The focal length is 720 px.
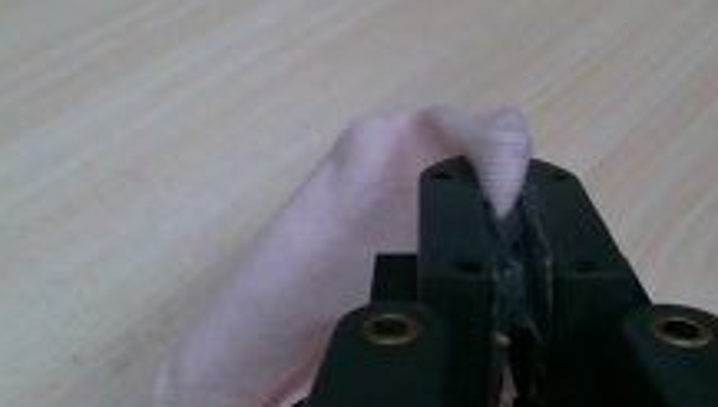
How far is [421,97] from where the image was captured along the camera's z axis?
209mm

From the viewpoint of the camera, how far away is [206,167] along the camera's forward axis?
18.6 cm

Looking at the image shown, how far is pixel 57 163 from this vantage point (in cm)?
17.9

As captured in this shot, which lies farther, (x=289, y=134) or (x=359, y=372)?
(x=289, y=134)

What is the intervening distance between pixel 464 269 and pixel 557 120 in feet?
0.46

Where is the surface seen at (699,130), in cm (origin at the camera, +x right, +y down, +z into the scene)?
(11.1, -2.4, 22.2)

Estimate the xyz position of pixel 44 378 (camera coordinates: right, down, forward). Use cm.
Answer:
(-6.4, 3.6, 15.5)

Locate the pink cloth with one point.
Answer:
(392, 220)

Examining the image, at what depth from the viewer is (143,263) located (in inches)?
6.70

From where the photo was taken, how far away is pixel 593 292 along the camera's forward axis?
0.08m

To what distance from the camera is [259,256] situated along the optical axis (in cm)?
16.8

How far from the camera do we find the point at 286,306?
0.16 metres

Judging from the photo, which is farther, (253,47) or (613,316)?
(253,47)

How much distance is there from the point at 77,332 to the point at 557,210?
0.367 ft

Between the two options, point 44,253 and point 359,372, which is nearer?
point 359,372

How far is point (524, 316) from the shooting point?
8.8cm

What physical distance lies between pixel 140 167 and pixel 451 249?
0.12m
